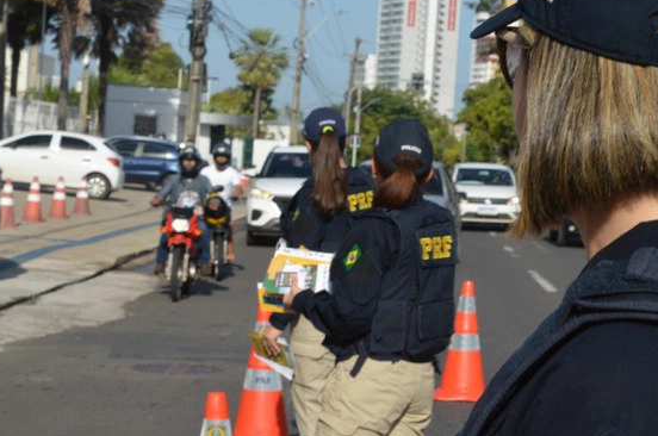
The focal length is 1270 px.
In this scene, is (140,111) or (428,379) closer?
(428,379)

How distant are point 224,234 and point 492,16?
15191mm

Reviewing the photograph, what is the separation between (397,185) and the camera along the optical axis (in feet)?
15.6

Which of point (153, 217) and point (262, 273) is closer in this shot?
point (262, 273)

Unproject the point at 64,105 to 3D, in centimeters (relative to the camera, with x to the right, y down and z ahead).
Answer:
(-961, -410, 4634)

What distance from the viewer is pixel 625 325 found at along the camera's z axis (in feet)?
3.73

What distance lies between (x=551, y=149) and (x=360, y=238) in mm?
3237

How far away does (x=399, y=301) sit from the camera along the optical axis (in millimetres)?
4655

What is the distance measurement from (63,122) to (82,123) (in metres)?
8.35

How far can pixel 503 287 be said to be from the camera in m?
17.3

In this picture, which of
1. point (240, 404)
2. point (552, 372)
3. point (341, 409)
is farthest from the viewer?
point (240, 404)

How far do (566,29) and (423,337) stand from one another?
3430mm

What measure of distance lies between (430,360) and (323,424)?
1.69 ft

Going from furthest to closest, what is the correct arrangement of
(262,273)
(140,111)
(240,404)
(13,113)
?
(140,111), (13,113), (262,273), (240,404)

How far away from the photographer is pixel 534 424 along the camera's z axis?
1144 mm

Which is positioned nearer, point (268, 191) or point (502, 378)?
point (502, 378)

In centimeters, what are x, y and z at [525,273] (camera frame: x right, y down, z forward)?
(304, 86, 1972)

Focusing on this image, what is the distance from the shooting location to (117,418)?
25.7 ft

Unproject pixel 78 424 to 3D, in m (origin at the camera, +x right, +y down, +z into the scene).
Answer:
(-1.50, 1.24, 7.60)

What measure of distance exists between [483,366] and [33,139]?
75.4ft

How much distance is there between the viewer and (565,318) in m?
1.20

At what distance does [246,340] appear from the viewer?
11668 millimetres

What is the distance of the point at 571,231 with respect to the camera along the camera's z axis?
26846 mm
